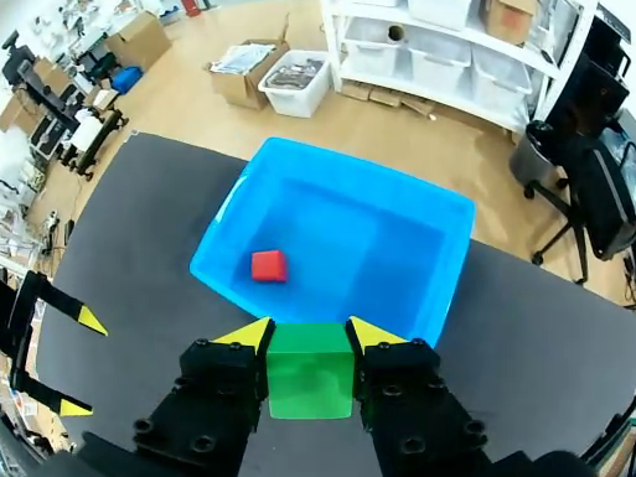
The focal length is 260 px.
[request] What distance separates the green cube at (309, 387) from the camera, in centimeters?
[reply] 9.0 centimeters.
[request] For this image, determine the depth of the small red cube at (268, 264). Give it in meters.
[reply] It's 0.259 meters away.
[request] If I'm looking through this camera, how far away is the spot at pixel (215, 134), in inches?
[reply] Maybe 54.9 inches.
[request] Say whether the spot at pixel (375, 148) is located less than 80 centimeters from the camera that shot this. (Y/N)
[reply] N
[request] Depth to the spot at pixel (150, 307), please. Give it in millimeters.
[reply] Around 294 millimeters.
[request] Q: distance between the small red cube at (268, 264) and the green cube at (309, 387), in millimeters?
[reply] My estimate is 177 millimeters.
